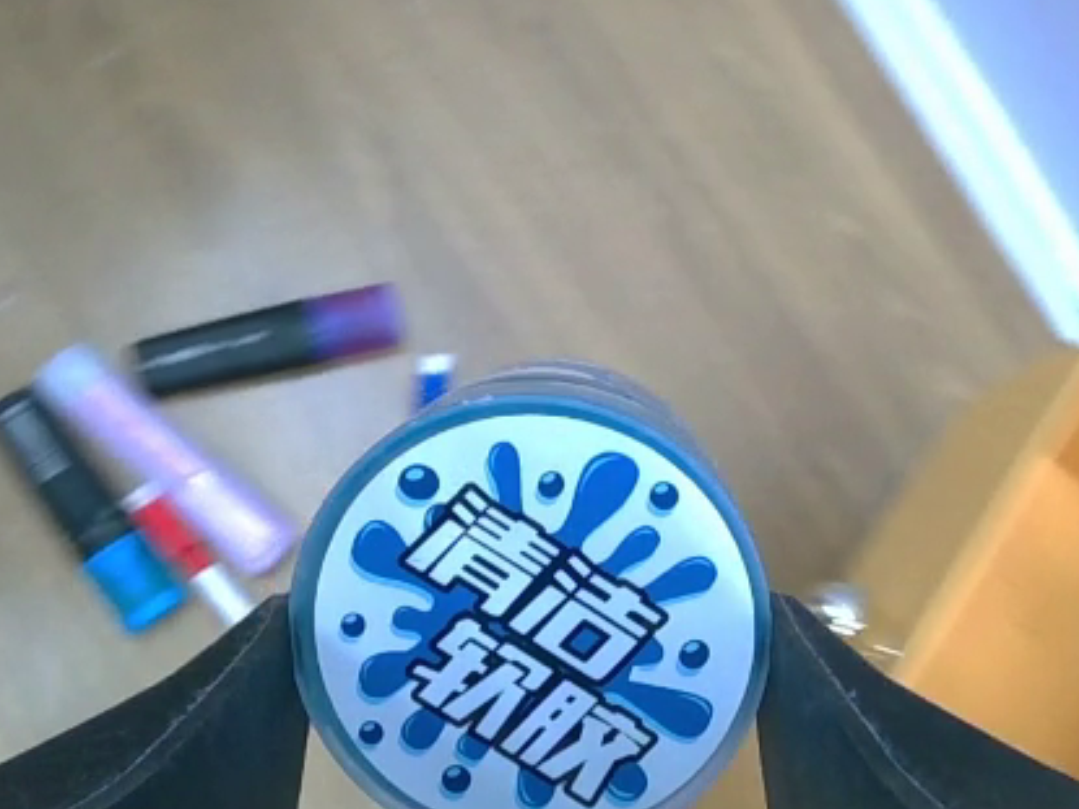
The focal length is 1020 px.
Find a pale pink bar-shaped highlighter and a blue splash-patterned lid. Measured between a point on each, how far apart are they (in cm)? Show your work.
Pale pink bar-shaped highlighter: at (84, 388), depth ≈ 39.9 cm
Blue splash-patterned lid: at (529, 596), depth ≈ 13.0 cm
Offset across the image ≈ 19.5 cm
Depth offset = 39.9 − 13.0 = 26.9 cm
Total distance = √(offset across the image² + depth offset²) = √(19.5² + 26.9²) = 33.2 cm
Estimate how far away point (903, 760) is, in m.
0.085
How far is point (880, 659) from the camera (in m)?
0.274
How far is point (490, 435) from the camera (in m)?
0.125
